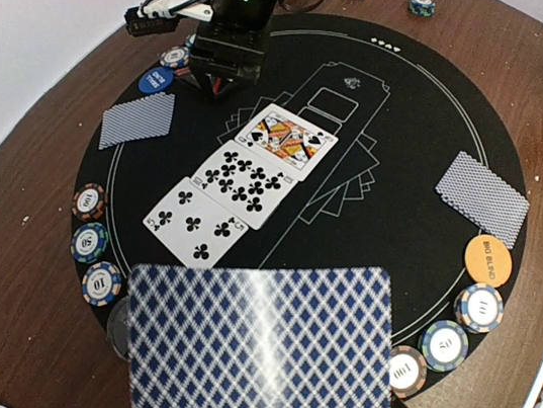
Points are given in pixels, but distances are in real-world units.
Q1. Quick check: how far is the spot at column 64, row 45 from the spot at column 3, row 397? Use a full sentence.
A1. The segment joining the spot at column 64, row 45 and the spot at column 3, row 397 has a length of 19.8 inches.

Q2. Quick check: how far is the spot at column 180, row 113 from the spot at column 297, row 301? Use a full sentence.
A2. The segment joining the spot at column 180, row 113 and the spot at column 297, row 301 has a length of 13.3 inches.

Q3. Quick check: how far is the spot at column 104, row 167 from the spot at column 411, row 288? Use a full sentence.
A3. The segment joining the spot at column 104, row 167 and the spot at column 411, row 288 has a length of 12.9 inches.

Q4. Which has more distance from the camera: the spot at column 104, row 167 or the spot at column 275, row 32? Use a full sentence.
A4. Seen from the camera, of the spot at column 275, row 32 and the spot at column 104, row 167 the further one is the spot at column 275, row 32.

